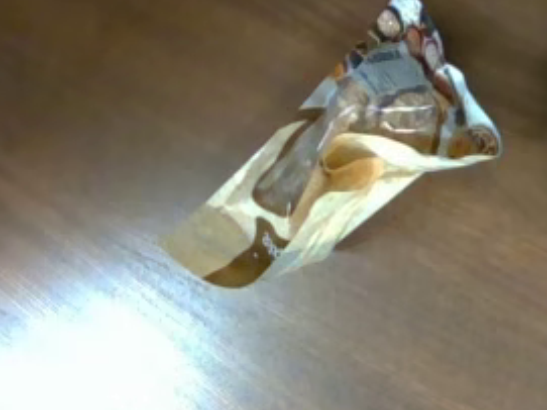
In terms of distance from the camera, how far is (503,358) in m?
0.380

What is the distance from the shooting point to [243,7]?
1.495 ft

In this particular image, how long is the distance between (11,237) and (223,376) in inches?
8.49

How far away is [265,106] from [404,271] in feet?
0.477

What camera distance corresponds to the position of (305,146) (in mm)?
410

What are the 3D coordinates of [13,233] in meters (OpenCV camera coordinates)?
(-0.204, 0.021, 0.559)

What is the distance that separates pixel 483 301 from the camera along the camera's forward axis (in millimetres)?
384

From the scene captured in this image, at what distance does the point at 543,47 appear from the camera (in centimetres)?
36.1

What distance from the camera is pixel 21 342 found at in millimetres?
557

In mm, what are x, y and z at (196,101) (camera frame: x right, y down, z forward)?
(-53, -74, 475)

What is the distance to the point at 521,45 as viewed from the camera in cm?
36.8

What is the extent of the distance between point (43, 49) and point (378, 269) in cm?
32.3

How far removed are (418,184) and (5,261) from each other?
0.347 meters

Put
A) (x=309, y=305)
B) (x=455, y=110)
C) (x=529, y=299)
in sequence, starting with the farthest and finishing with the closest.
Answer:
(x=309, y=305) > (x=529, y=299) > (x=455, y=110)

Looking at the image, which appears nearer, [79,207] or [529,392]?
[529,392]

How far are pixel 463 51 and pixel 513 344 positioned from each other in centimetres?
17.8

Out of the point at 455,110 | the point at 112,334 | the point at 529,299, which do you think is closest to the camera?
the point at 455,110

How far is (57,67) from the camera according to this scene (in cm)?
53.5

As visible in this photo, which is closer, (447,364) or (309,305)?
(447,364)

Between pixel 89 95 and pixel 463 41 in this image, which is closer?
pixel 463 41

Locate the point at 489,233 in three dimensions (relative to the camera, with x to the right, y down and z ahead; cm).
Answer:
(12.9, 1.7, 38.1)

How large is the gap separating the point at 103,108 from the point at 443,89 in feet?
0.891

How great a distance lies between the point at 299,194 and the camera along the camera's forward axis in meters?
0.390
